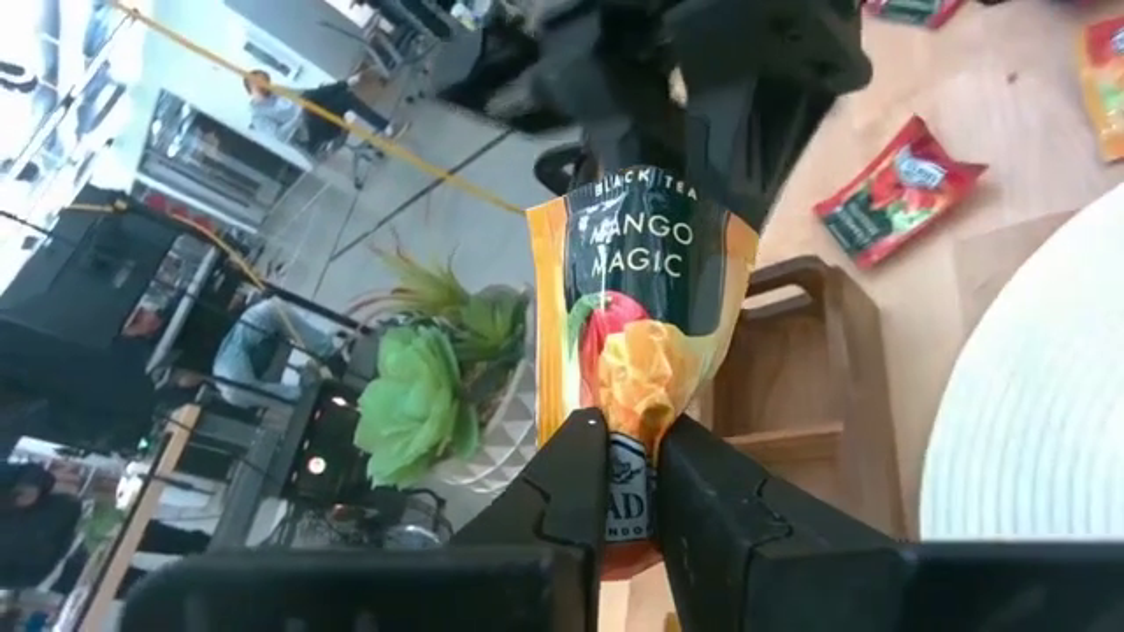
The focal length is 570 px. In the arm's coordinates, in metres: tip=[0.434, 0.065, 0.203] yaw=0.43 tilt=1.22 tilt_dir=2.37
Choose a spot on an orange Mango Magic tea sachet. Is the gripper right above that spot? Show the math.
Orange Mango Magic tea sachet: at (645, 253)
Going straight down, the gripper lands at: (619, 420)
Gap right in the image ≈ 0.023 m
Gap up in the image ≈ 0.016 m
Image right, in the arm's axes = (cos(yaw), sin(yaw)) = (cos(0.43), sin(0.43)) = (0.909, 0.417)
Image up, in the arm's axes = (-sin(yaw), cos(yaw)) = (-0.417, 0.909)
Move = gap right × image right + gap up × image up = 0.023 × (0.909, 0.417) + 0.016 × (-0.417, 0.909) = (0.014, 0.024) m
Goal = tip + move = (0.434, 0.065) + (0.014, 0.024) = (0.448, 0.089) m
Length of the move = √(0.014² + 0.024²) = 0.028 m
Lined up (within 0.02 m)? 0.028 ≥ 0.02, so no
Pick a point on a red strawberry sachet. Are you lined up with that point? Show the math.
Red strawberry sachet: at (910, 185)
Going straight down, the gripper lands at: (619, 420)
Gap right in the image ≈ 0.064 m
Gap up in the image ≈ 0.199 m
Image right, in the arm's axes = (cos(yaw), sin(yaw)) = (cos(0.43), sin(0.43)) = (0.909, 0.417)
Image up, in the arm's axes = (-sin(yaw), cos(yaw)) = (-0.417, 0.909)
Move = gap right × image right + gap up × image up = 0.064 × (0.909, 0.417) + 0.199 × (-0.417, 0.909) = (-0.025, 0.208) m
Goal = tip + move = (0.434, 0.065) + (-0.025, 0.208) = (0.409, 0.273) m
Length of the move = √((-0.025)² + 0.208²) = 0.209 m
Lined up (within 0.02 m)? 0.209 ≥ 0.02, so no
